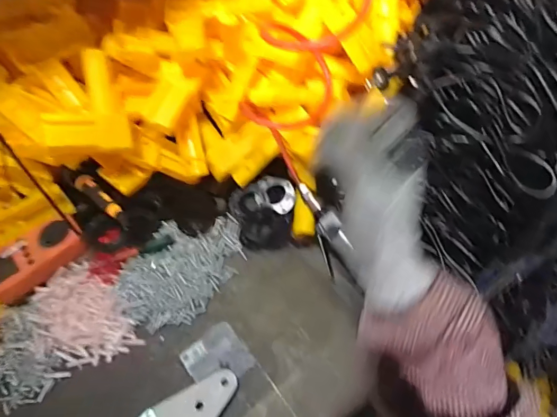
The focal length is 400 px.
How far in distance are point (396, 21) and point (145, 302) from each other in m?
0.482

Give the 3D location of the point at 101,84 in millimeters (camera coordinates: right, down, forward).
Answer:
(-242, -169, 544)

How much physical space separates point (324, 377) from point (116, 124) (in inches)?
16.71

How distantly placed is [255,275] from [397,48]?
1.112 feet

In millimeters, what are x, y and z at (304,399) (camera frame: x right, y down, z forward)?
(31, 226, 469)

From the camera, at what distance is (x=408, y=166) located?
305mm

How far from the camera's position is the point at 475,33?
459 mm

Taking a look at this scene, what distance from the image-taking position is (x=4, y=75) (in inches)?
20.62

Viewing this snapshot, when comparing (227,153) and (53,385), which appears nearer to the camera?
(53,385)

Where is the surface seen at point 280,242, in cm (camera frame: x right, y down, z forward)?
(0.3, 4.9, 57.3)

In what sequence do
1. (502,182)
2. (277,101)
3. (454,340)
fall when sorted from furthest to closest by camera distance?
(277,101), (502,182), (454,340)

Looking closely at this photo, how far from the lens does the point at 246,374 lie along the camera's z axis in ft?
1.558

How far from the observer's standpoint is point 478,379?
33.4 centimetres

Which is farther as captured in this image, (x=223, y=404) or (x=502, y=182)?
(x=502, y=182)

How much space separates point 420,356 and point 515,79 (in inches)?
13.04

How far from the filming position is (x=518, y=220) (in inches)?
19.54

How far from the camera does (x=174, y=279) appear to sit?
53.5 centimetres

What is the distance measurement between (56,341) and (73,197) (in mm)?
206

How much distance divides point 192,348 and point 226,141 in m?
0.301

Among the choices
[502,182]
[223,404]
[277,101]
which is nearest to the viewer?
[223,404]

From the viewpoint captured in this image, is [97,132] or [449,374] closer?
[449,374]

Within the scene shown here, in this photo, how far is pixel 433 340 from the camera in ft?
1.022

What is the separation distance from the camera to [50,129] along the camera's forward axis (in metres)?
0.481
